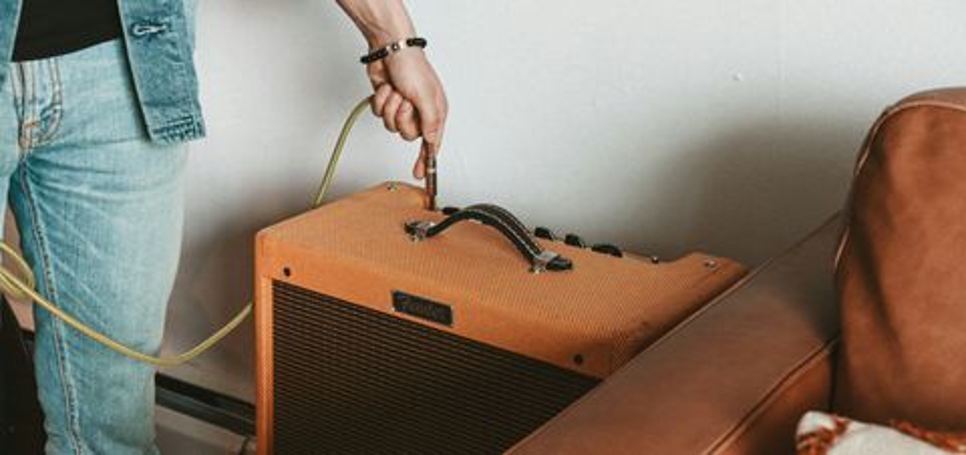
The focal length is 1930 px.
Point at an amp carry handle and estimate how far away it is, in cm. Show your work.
Location: (504, 228)
Edges: (407, 222), (572, 262)
Apparent size = √((572 - 407)² + (262 - 222)²) = 170 px
True size ≈ 21.0 cm
Distance = focal length × true size / apparent size = 1930 × 21.0 / 170 = 238.4 cm
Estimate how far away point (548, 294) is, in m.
2.290
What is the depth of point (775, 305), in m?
2.069
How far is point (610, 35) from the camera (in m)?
2.604
